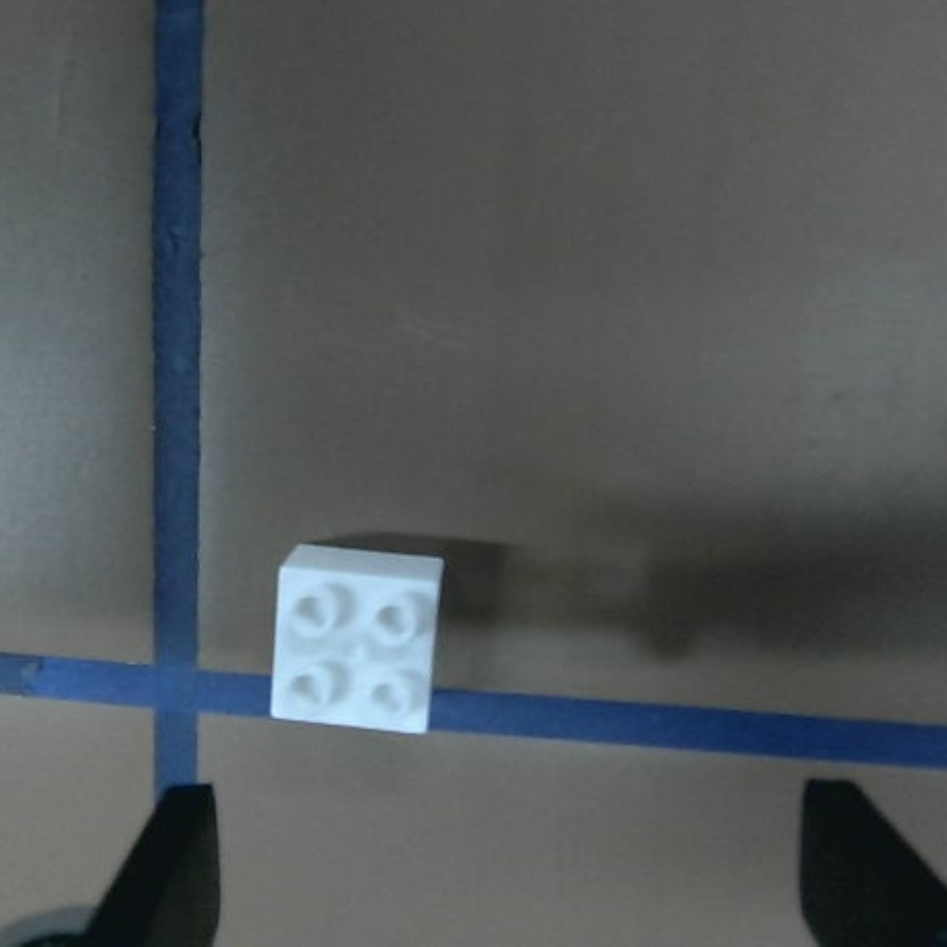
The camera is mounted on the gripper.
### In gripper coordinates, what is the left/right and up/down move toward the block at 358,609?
Shift 29 millimeters to the left and 23 millimeters up.

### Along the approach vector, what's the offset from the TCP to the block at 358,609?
Around 31 millimeters to go.

